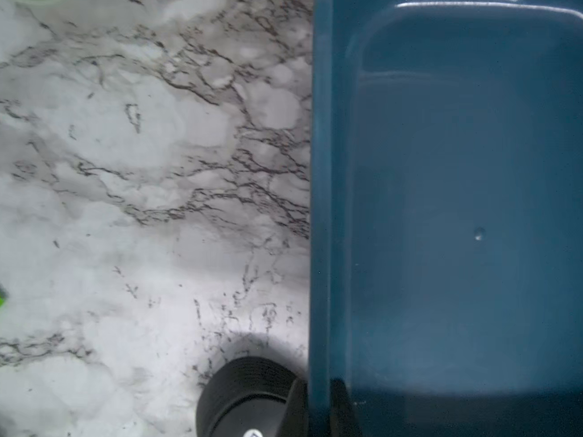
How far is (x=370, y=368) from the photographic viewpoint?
13.2 cm

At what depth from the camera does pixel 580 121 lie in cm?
13.6

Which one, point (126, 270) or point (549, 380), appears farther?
point (126, 270)

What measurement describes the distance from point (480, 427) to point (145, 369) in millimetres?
174

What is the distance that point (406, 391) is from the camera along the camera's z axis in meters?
0.132

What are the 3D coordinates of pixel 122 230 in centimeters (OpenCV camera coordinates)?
(-9.2, 0.6, 17.2)

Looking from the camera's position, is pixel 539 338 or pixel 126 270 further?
pixel 126 270

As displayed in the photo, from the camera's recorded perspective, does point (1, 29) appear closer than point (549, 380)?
No

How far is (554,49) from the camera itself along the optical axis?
0.138 meters

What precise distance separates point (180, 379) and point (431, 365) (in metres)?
0.133

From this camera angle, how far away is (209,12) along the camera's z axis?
0.532 feet

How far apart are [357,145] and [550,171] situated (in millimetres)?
94

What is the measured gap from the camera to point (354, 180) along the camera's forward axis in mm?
137

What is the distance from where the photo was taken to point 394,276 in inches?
5.37

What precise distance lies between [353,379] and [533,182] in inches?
4.82

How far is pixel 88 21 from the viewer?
171mm

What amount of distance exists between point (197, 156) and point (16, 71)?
0.367 ft

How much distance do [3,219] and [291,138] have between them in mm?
170

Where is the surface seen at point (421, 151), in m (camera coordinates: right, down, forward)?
(0.063, -0.030, 0.140)

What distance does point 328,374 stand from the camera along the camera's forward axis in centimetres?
7.3

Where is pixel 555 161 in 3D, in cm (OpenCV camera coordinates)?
(12.7, -2.6, 13.6)
